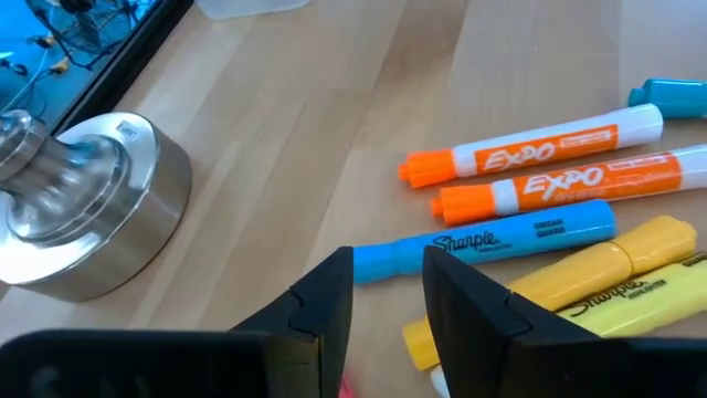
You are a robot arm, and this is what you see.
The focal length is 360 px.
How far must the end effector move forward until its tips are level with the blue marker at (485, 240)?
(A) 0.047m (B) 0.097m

A

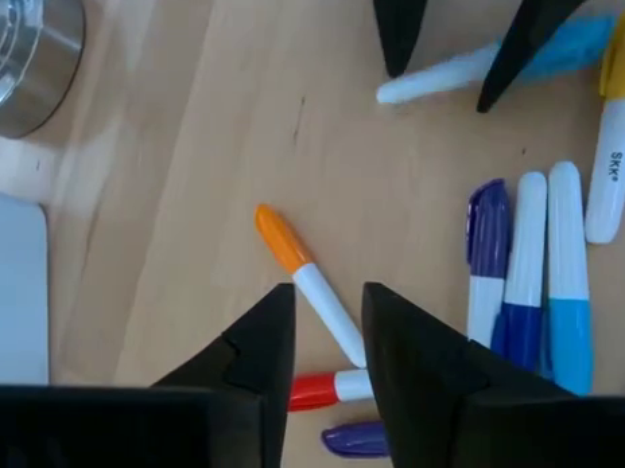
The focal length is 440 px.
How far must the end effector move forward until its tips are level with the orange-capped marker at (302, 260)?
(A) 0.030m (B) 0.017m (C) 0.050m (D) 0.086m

D

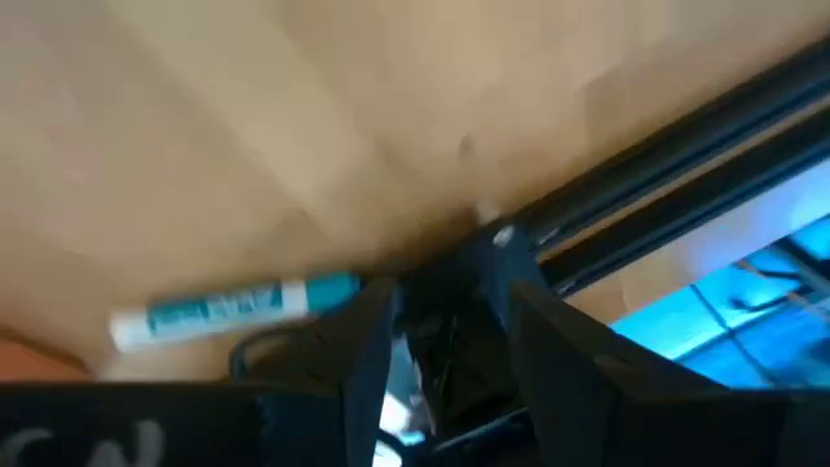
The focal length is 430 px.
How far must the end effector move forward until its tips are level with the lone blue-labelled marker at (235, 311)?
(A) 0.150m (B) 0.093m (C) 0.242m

B

